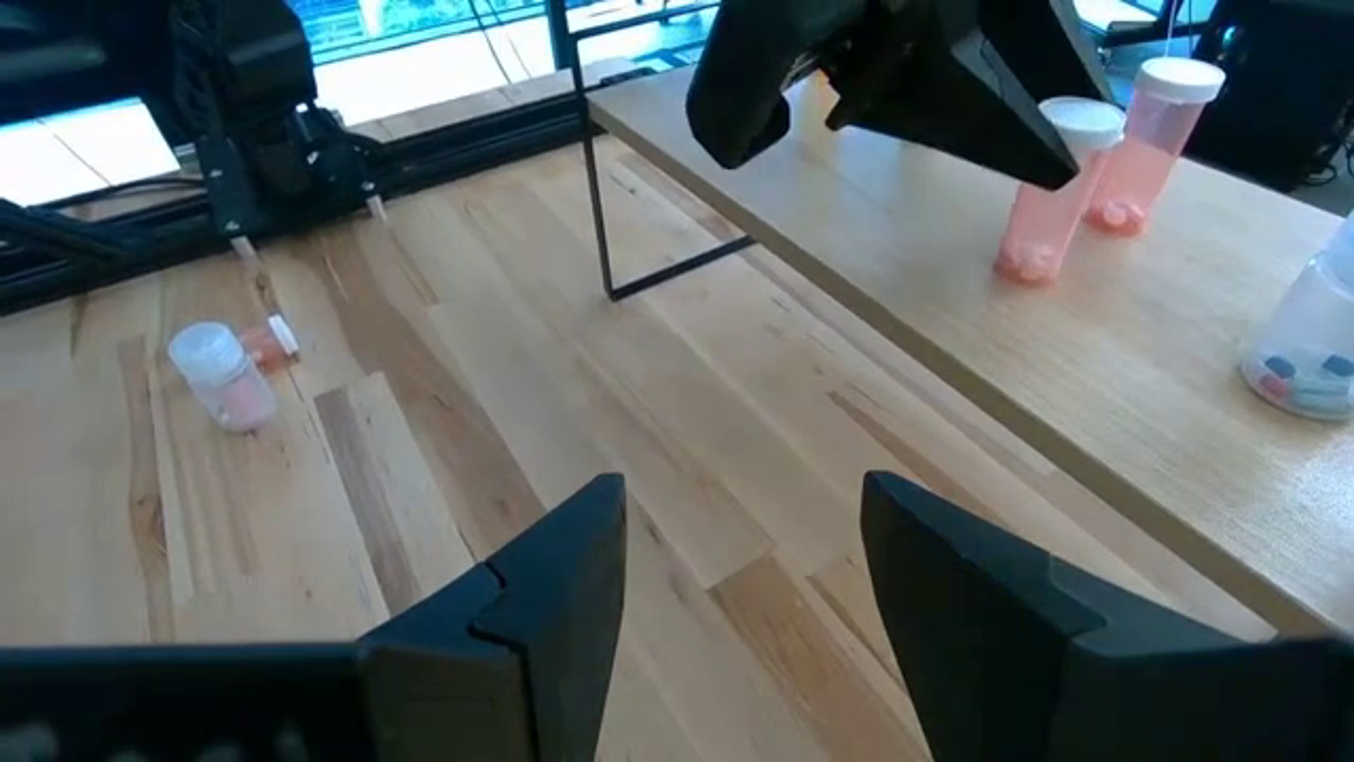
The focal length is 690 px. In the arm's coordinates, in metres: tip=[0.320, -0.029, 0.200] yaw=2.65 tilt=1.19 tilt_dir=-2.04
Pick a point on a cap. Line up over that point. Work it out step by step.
Cap: at (1088, 119)
Spot straight below the gripper: below the image
Offset right in the image ≈ 0.119 m
Offset up in the image ≈ 0.155 m
Image right, in the arm's axes = (cos(yaw), sin(yaw)) = (cos(2.65), sin(2.65)) = (-0.882, 0.472)
Image up, in the arm's axes = (-sin(yaw), cos(yaw)) = (-0.472, -0.882)
Move = offset right × image right + offset up × image up = 0.119 × (-0.882, 0.472) + 0.155 × (-0.472, -0.882) = (-0.178, -0.081) m
Goal = tip + move = (0.320, -0.029) + (-0.178, -0.081) = (0.142, -0.110) m
Distance to move = √((-0.178)² + (-0.081)²) = 0.196 m
Lined up before the move (within 0.02 m)? 0.196 ≥ 0.02, so no
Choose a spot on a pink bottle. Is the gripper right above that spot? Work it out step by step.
Pink bottle: at (1177, 83)
Spot straight below the gripper: below the image
Offset right in the image ≈ 0.157 m
Offset up in the image ≈ 0.176 m
Image right, in the arm's axes = (cos(yaw), sin(yaw)) = (cos(2.65), sin(2.65)) = (-0.882, 0.472)
Image up, in the arm's axes = (-sin(yaw), cos(yaw)) = (-0.472, -0.882)
Move = offset right × image right + offset up × image up = 0.157 × (-0.882, 0.472) + 0.176 × (-0.472, -0.882) = (-0.222, -0.081) m
Goal = tip + move = (0.320, -0.029) + (-0.222, -0.081) = (0.098, -0.110) m
Distance to move = √((-0.222)² + (-0.081)²) = 0.236 m
Lined up (within 0.02 m)? 0.236 ≥ 0.02, so no
